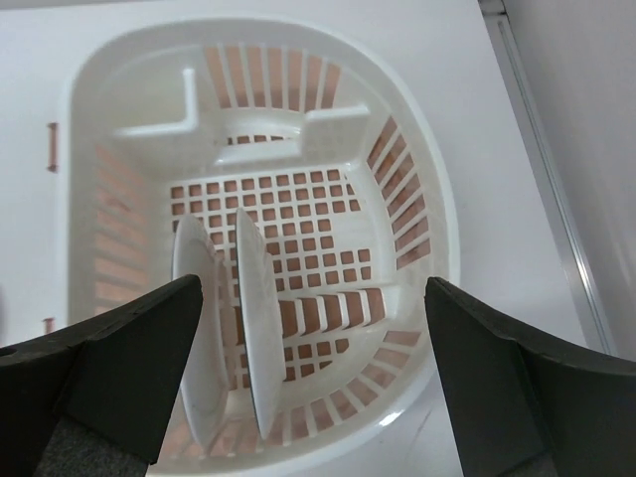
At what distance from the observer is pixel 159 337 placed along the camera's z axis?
0.373 ft

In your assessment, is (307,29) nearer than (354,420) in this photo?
No

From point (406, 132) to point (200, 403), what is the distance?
291mm

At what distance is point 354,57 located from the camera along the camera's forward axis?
37.6 cm

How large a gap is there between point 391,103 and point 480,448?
1.111ft

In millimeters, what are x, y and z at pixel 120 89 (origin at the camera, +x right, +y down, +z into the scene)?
(-203, -144, 381)

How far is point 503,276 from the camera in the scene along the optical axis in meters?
0.494

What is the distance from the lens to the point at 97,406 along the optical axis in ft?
0.275

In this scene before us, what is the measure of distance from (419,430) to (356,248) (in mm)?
220

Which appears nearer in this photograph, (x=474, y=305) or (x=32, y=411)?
(x=32, y=411)

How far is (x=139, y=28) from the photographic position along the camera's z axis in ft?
1.168

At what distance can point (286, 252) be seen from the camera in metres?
0.469

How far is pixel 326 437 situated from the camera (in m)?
0.294

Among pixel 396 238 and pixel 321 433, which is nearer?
pixel 321 433

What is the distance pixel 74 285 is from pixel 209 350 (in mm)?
124

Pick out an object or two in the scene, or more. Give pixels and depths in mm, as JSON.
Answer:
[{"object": "rack", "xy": [258, 32], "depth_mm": 383}]

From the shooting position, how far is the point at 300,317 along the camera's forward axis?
0.410m

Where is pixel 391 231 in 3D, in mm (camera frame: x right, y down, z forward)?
(76, -6, 464)
